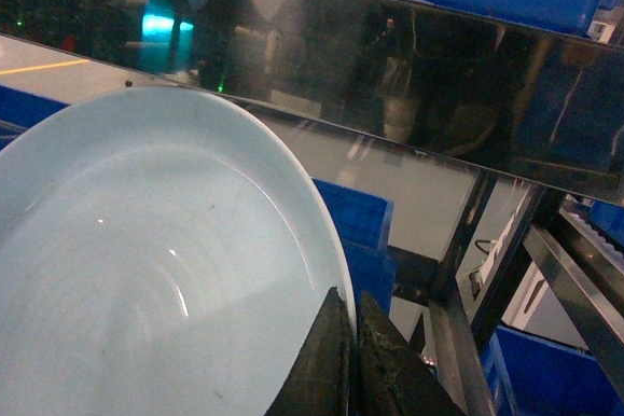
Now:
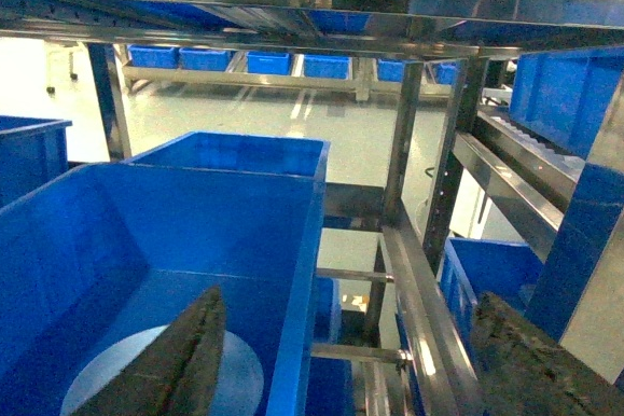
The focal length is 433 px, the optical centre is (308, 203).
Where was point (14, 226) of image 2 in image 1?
hidden
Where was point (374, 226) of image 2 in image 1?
[417, 297]
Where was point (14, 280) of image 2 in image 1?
hidden
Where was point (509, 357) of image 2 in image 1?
on the gripper
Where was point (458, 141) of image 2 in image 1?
[532, 234]
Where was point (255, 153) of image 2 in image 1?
hidden
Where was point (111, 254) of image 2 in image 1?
hidden
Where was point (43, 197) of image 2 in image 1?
hidden
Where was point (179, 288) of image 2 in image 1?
hidden
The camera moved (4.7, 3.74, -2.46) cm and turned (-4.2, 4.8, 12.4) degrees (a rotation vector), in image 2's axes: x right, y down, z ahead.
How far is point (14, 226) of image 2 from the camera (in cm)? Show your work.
Match in image 1: hidden, so can't triangulate
Depth by eye ≈ 44.1 cm
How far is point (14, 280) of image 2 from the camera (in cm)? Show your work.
Match in image 1: hidden, so can't triangulate
Depth by eye ≈ 44.6 cm
